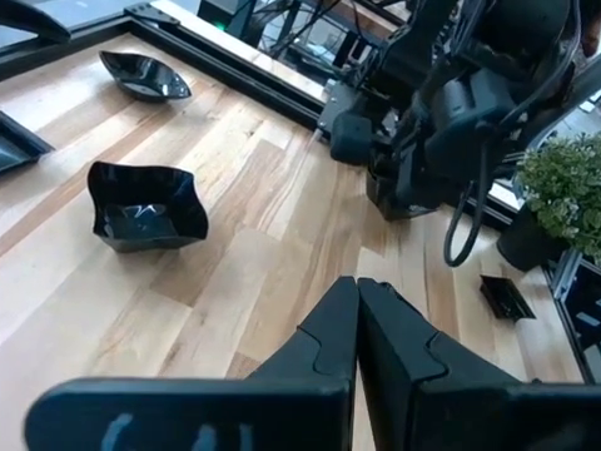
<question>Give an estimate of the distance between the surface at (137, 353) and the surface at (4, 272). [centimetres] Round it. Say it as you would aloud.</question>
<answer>Eleven centimetres.</answer>
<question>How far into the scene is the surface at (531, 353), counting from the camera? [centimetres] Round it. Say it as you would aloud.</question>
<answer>Forty-six centimetres.</answer>
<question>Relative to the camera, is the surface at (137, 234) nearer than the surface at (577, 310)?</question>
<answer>Yes.</answer>
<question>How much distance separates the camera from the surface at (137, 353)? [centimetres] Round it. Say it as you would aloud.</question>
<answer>Twenty-nine centimetres.</answer>
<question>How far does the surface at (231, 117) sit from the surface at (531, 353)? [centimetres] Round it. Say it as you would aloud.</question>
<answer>Forty-eight centimetres.</answer>
